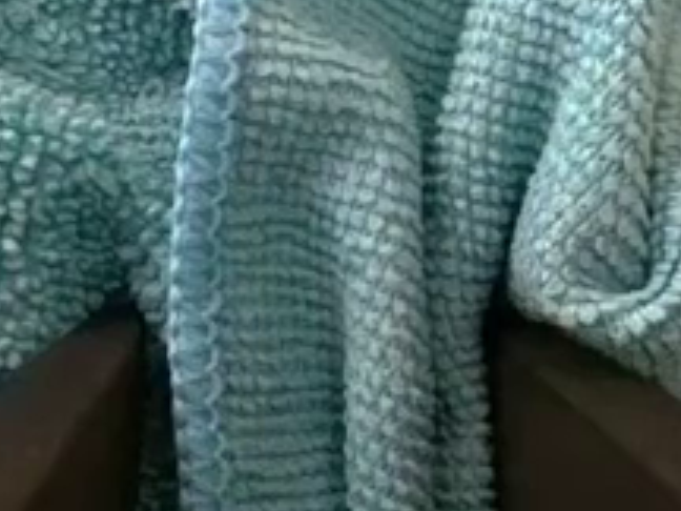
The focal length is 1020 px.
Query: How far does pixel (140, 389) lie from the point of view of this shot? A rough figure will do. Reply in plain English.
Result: The camera's distance to pixel (140, 389) comes out to 10 cm.
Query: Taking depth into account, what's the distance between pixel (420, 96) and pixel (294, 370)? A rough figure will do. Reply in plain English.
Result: In the real scene, pixel (420, 96) and pixel (294, 370) are separated by 3 cm, point to point.
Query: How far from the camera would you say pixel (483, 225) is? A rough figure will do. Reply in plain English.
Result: The camera's distance to pixel (483, 225) comes out to 10 cm.
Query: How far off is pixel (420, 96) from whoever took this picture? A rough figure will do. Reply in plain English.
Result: The camera is separated from pixel (420, 96) by 10 cm.
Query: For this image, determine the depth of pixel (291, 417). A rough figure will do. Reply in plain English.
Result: From where the picture was taken, pixel (291, 417) is about 10 cm away.
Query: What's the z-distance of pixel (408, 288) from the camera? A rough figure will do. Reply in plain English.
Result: Relative to the camera, pixel (408, 288) sits at a depth of 9 cm.
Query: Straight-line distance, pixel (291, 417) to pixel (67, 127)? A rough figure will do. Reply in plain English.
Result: The direct distance between pixel (291, 417) and pixel (67, 127) works out to 3 cm.
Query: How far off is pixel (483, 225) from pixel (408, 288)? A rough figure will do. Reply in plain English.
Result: Between pixel (408, 288) and pixel (483, 225), the distance is 1 cm.
